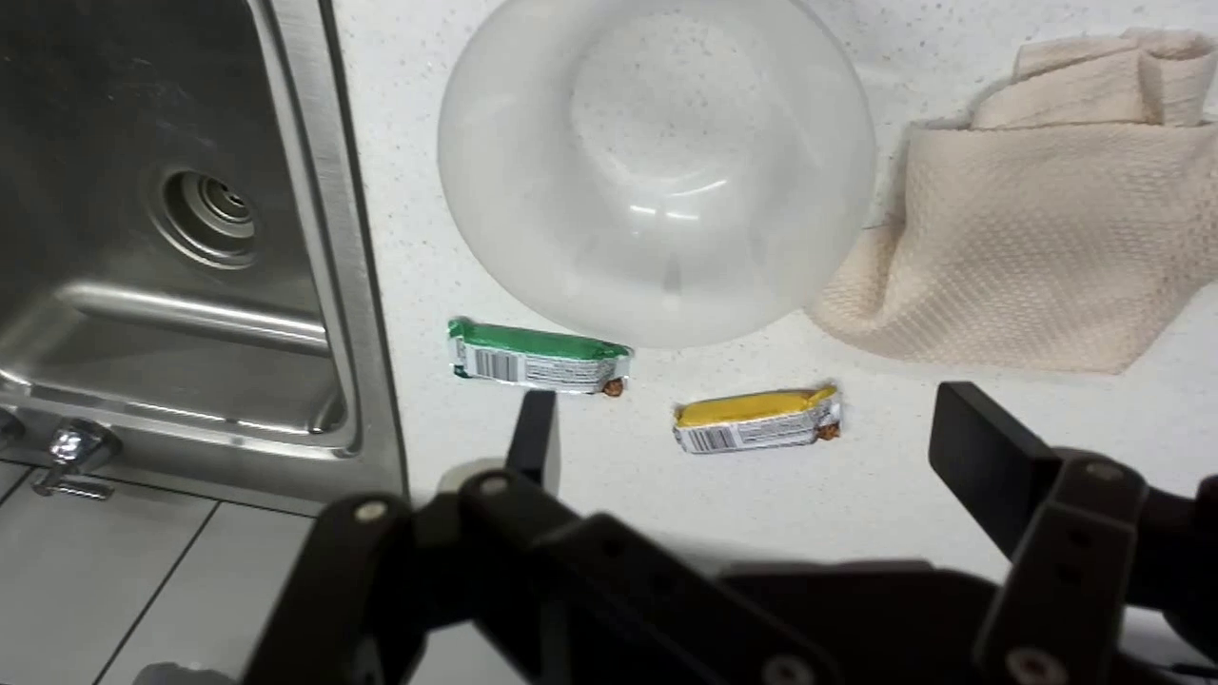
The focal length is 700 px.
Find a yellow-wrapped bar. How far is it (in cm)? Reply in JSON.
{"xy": [756, 421], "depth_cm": 50.1}
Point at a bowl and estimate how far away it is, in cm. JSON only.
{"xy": [665, 276], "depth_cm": 42.3}
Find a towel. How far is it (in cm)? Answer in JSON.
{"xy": [1057, 246], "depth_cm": 39.8}
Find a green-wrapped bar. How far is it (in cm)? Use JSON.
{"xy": [543, 358], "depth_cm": 50.0}
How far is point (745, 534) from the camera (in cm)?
62.6
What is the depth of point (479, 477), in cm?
11.7
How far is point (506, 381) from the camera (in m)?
0.526
